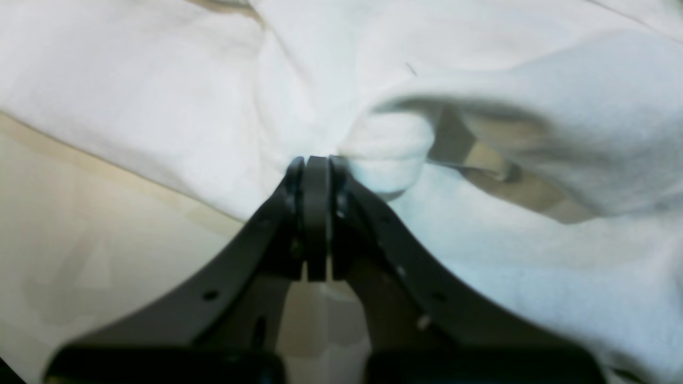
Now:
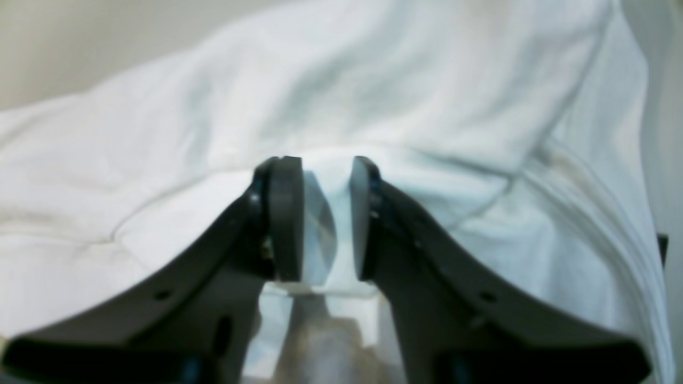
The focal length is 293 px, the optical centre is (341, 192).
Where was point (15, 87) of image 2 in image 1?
out of view
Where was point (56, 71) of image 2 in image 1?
out of view
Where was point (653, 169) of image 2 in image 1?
out of view
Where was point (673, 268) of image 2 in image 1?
out of view
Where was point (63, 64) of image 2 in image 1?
out of view
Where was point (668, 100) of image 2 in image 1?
out of view
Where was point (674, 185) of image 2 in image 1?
out of view
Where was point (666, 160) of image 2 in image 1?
out of view
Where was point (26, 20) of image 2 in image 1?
out of view
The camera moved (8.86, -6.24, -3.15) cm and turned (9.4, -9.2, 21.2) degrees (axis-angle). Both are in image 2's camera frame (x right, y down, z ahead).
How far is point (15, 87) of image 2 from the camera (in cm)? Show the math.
Same point in image 1: out of view, so can't triangulate
Depth by eye ≈ 24.4 cm
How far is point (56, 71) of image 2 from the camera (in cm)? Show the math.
Same point in image 1: out of view, so can't triangulate
Depth by eye ≈ 23.3 cm
